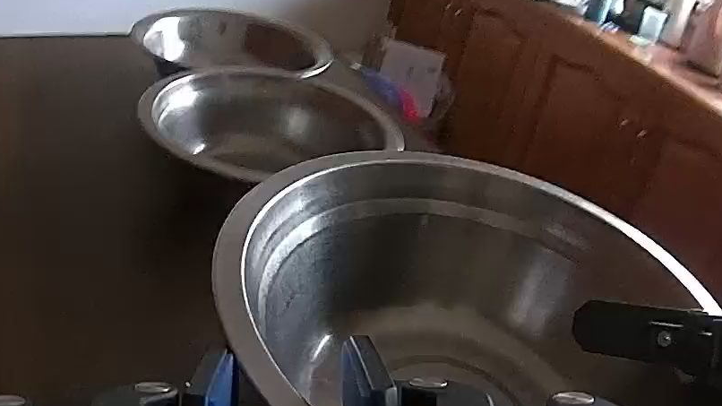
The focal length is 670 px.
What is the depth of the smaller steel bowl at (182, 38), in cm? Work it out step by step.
Real size ≈ 13.1 cm
Opposite edges: (136, 42), (328, 43)
Size in pixels = √((328 - 136)² + (43 - 42)²) = 192 px
Distance from the camera = focal length × real size / size in pixels = 670 × 13.1 / 192 = 45.7 cm
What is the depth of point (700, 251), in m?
1.151
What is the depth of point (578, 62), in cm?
145.1
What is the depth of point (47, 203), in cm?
30.4
